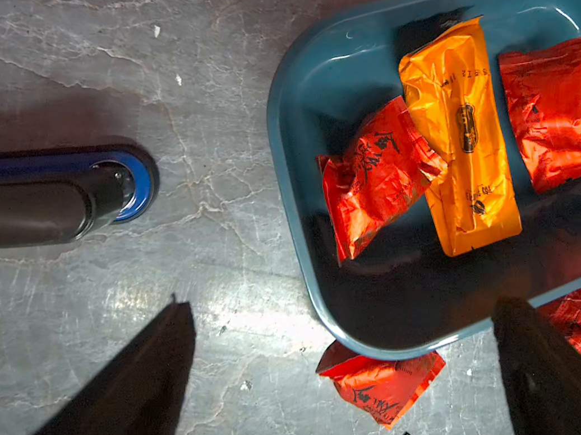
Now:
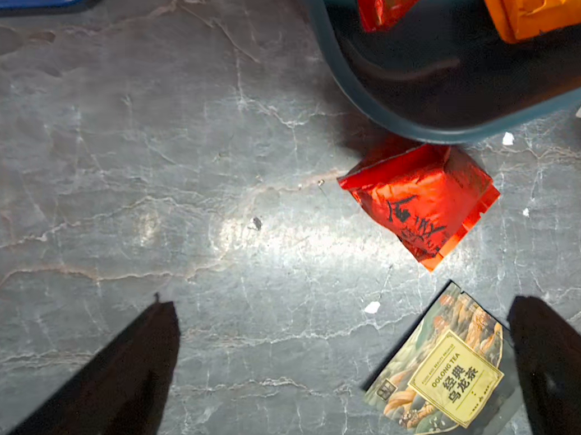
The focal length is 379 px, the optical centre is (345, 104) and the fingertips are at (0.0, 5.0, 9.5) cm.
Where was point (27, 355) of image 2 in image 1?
out of view
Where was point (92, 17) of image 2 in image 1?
[137, 223]
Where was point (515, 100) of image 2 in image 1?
[452, 315]
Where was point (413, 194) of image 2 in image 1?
[372, 384]
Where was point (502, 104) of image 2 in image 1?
[438, 324]
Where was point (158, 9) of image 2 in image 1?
[187, 216]
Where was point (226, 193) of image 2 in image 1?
[225, 359]
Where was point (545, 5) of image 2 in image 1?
[475, 228]
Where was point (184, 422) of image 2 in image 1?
out of view
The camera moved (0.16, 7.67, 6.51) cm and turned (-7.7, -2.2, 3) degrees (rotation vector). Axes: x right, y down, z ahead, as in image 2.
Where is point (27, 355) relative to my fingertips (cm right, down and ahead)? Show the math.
Same point in image 1: out of view, so can't triangulate
Depth by eye ≈ 18.2 cm
Right of the camera ≈ -15.4 cm
Down from the camera ≈ 11.4 cm
From the fingertips = (right, down, depth) - fingertips = (-15.4, 11.4, 18.2) - (0.0, 5.0, 9.5) = (-15.4, 6.4, 8.7) cm
Is that point where the fingertips would close? no
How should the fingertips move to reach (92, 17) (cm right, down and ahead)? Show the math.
Same point in image 1: (137, 223)
Lens distortion: small, but non-square pixels can throw off triangulation
Depth by eye ≈ 16.7 cm
Right of the camera ≈ -11.2 cm
Down from the camera ≈ -3.6 cm
From the fingertips = (right, down, depth) - fingertips = (-11.2, -3.6, 16.7) - (0.0, 5.0, 9.5) = (-11.2, -8.6, 7.2) cm
Is that point where the fingertips would close? no
